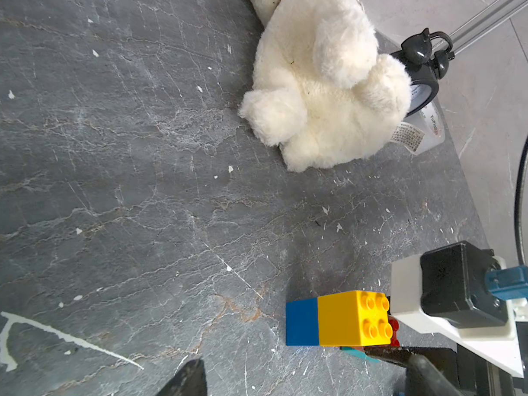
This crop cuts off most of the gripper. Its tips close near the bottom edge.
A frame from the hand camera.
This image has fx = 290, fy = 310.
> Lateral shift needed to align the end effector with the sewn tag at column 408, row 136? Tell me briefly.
Around 10.3cm right.
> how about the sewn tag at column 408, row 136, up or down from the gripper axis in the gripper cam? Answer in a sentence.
It has to go up to point at the sewn tag at column 408, row 136.
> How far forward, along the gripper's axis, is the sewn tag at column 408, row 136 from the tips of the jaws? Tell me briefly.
About 23.0cm, forward only.
